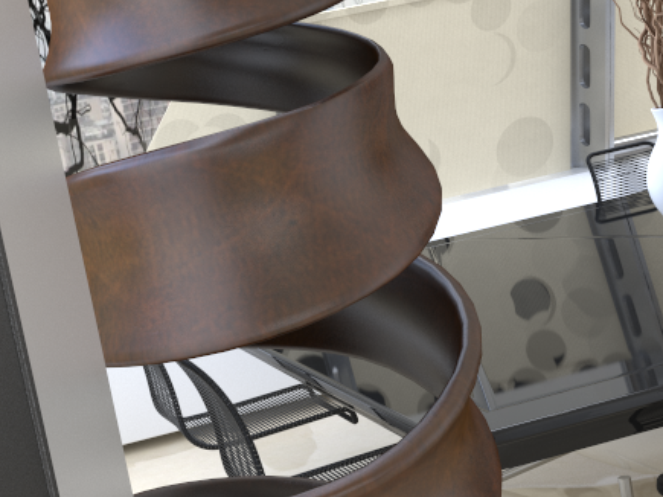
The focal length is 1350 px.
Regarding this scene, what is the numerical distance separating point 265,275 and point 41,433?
2.81 ft

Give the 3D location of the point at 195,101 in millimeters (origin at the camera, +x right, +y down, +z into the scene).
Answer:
(-179, -194, 1779)

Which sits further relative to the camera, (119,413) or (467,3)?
(467,3)

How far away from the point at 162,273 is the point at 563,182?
18.0 feet

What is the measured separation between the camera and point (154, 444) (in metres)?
5.98

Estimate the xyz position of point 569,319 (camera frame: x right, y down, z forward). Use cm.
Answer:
(61, 18, 357)

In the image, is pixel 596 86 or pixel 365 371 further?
pixel 596 86

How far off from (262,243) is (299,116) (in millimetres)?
136

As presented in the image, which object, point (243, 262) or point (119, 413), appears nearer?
point (243, 262)

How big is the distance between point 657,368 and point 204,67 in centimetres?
156

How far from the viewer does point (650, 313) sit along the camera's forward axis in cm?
348

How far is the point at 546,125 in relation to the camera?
689 centimetres

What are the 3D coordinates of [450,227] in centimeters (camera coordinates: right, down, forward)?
(54, -9, 636)

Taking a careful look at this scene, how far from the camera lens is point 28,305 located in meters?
0.71

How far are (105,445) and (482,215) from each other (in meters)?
5.61

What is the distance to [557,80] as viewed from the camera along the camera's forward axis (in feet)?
22.4

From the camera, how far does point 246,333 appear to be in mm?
1387

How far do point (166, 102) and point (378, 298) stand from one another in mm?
4535

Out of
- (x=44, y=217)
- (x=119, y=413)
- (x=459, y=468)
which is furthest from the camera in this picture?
(x=119, y=413)

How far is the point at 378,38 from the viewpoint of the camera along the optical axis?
6.38 metres

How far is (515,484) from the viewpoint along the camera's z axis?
4680mm

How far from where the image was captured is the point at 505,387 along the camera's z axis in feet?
9.90

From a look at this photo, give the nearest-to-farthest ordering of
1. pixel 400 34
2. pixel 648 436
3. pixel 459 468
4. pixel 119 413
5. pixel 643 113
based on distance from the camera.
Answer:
pixel 459 468, pixel 648 436, pixel 119 413, pixel 400 34, pixel 643 113
